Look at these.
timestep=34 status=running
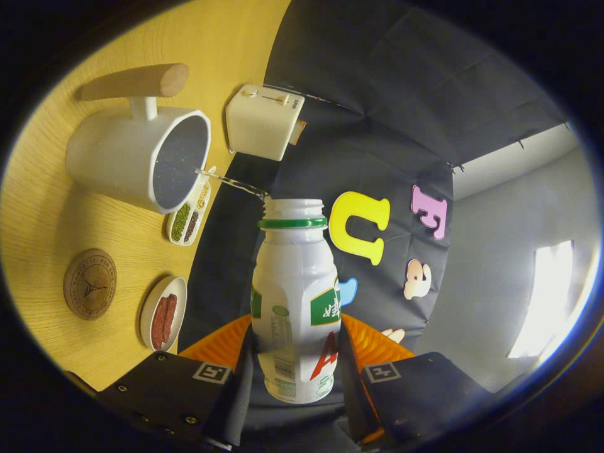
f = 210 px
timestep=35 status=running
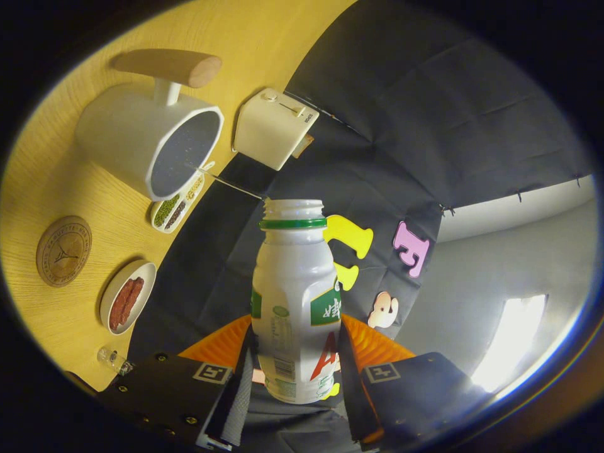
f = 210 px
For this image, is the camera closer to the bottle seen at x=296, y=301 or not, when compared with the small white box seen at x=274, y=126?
yep
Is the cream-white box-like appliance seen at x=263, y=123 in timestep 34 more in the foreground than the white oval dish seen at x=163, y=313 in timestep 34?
nope
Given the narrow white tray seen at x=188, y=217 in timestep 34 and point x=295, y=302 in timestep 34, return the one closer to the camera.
Between point x=295, y=302 in timestep 34 and the narrow white tray seen at x=188, y=217 in timestep 34, the nearer to the camera turns out to be point x=295, y=302 in timestep 34.
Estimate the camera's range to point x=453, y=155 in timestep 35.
Point x=453, y=155 in timestep 35 sits 667 mm from the camera.
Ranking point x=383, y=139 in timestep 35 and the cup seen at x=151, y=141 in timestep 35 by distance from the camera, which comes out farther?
Between point x=383, y=139 in timestep 35 and the cup seen at x=151, y=141 in timestep 35, the one lying at greater depth is point x=383, y=139 in timestep 35.
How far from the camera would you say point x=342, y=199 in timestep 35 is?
The scene depth at point x=342, y=199 in timestep 35 is 808 mm.
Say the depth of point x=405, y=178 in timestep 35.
The estimated depth of point x=405, y=178 in timestep 35 from the camera is 930 mm.
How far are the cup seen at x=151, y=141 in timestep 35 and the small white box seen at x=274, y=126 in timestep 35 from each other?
The straight-line distance between the cup seen at x=151, y=141 in timestep 35 and the small white box seen at x=274, y=126 in timestep 35 is 353 mm.
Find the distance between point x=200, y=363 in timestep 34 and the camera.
Point x=200, y=363 in timestep 34 lies at roughly 62 mm from the camera.
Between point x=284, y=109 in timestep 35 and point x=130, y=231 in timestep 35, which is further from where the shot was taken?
Between point x=130, y=231 in timestep 35 and point x=284, y=109 in timestep 35, the more distant from the lens is point x=284, y=109 in timestep 35.
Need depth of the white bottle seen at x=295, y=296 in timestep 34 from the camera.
Along the camera's viewing axis, the white bottle seen at x=295, y=296 in timestep 34 is 94 mm out.
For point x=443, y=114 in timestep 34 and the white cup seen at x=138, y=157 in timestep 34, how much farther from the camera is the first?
The depth gap between the white cup seen at x=138, y=157 in timestep 34 and the farther point x=443, y=114 in timestep 34 is 525 mm.
